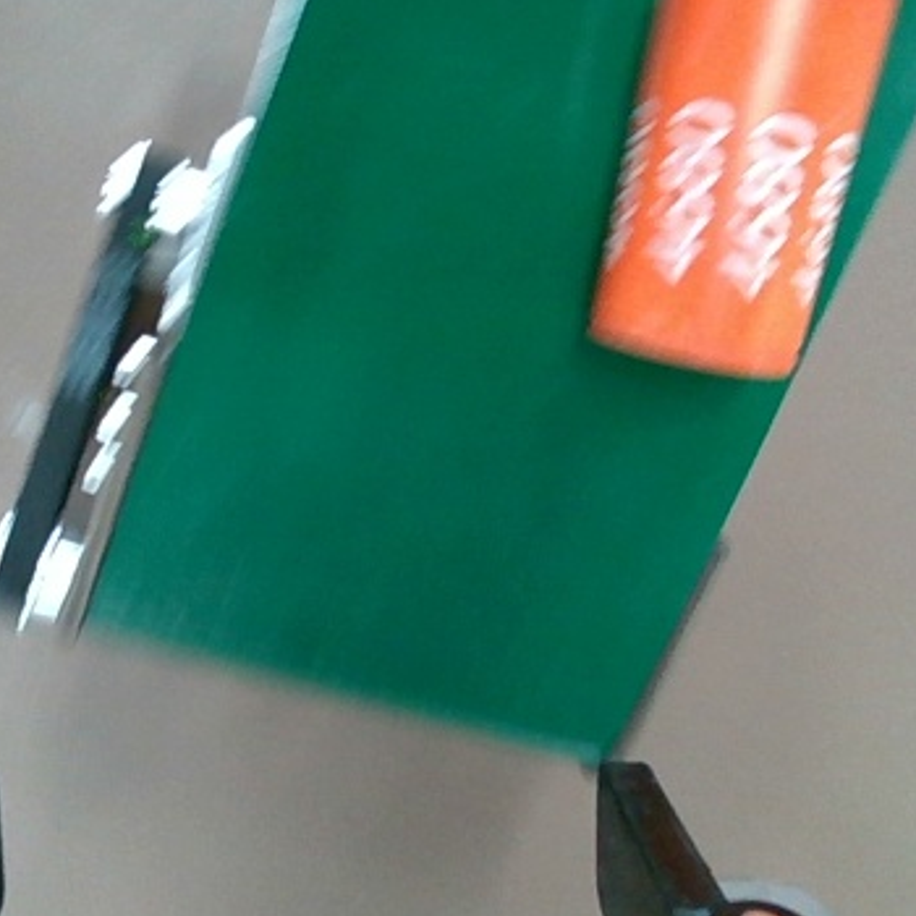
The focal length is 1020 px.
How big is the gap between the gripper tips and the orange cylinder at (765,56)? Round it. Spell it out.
Seventeen centimetres.
